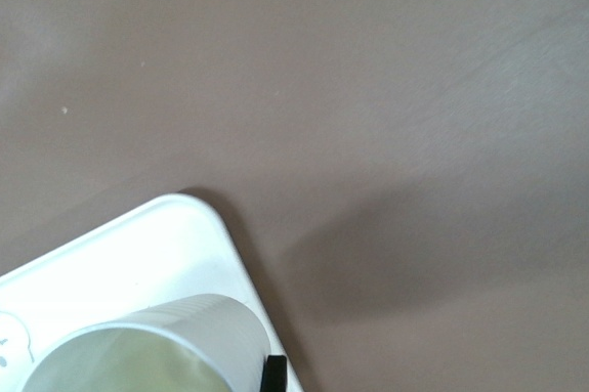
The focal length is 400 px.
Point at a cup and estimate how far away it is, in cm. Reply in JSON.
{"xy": [176, 353], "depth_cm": 19.0}
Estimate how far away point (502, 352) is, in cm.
23.8
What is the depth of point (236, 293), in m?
0.257
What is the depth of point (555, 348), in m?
0.232
